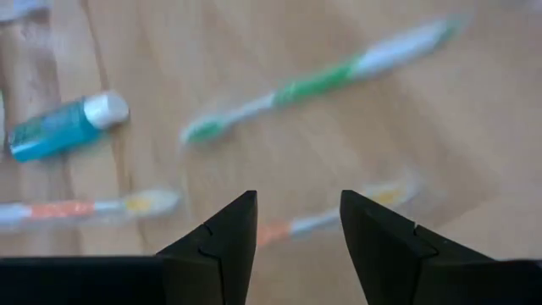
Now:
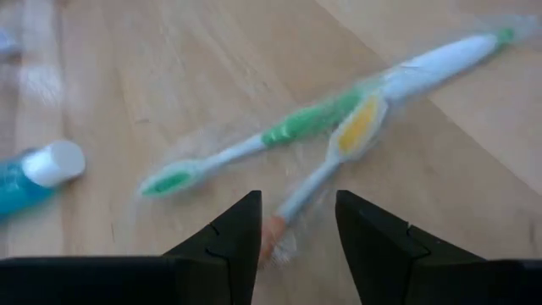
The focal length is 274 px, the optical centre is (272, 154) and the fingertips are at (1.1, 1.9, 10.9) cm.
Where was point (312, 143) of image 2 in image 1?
[310, 105]
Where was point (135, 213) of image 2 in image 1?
[176, 152]
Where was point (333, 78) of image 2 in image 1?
[327, 54]
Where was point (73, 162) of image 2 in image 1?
[120, 110]
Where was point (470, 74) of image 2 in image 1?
[427, 57]
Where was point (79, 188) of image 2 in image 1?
[124, 131]
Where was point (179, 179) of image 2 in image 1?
[211, 128]
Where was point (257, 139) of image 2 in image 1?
[269, 100]
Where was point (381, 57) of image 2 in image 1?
[364, 39]
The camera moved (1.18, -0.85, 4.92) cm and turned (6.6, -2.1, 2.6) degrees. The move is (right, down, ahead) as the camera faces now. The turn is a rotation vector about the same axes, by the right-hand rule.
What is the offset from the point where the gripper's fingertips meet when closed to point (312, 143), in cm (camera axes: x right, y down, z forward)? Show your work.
Same point in image 1: (310, 105)
Lens distortion: small
Without the rotation = (310, 105) rotated by (-6.6, 2.1, -2.6) degrees = (318, 135)
Disparity in y = 135 - 143 = -8 px, too small to triangulate
Depth: about 13.0 cm
Right of the camera = (x - centre x) * depth / focal length = (312 - 272) * 13.0 / 274 = 1.9 cm
Down from the camera = (y - centre y) * depth / focal length = (143 - 154) * 13.0 / 274 = -0.5 cm
Offset = (right, down, depth) - fingertips = (1.9, -0.5, 13.0) - (1.1, 1.9, 10.9) = (0.8, -2.4, 2.1) cm
If I closed now, would that point be between the fingertips? no
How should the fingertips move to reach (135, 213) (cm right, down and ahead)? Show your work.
Same point in image 1: (176, 152)
Lens distortion: small
Without the rotation = (176, 152) rotated by (-6.6, 2.1, -2.6) degrees = (187, 188)
Disparity in x = 187 - 135 = 52 px
Pixels from centre = 187 - 272 = -85 px
Depth = (focal length * move right - pixels from centre * move ahead) / disparity = (274 * 1.18 - (-85) * 4.92) / 52 = (323.32 - (-418.2)) / 52 = 741.52 / 52 = 14.3 cm
Right of the camera = (x - centre x) * depth / focal length = (135 - 272) * 14.3 / 274 = -7.2 cm
Down from the camera = (y - centre y) * depth / focal length = (213 - 154) * 14.3 / 274 = 3.1 cm
Offset = (right, down, depth) - fingertips = (-7.2, 3.1, 14.3) - (1.1, 1.9, 10.9) = (-8.3, 1.2, 3.4) cm
If I closed now, would that point be between the fingertips? no
